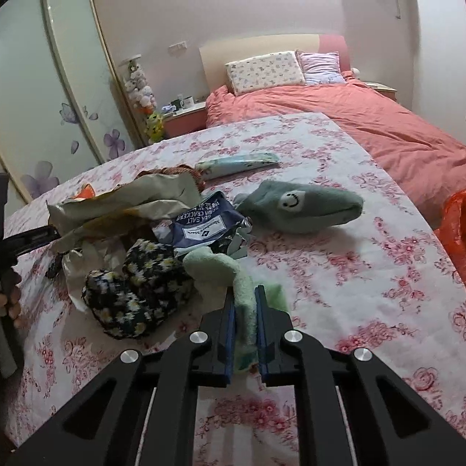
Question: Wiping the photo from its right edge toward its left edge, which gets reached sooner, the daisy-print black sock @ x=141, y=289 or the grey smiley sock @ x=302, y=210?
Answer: the grey smiley sock

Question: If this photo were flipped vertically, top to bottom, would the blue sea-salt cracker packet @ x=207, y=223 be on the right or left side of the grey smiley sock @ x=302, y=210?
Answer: left

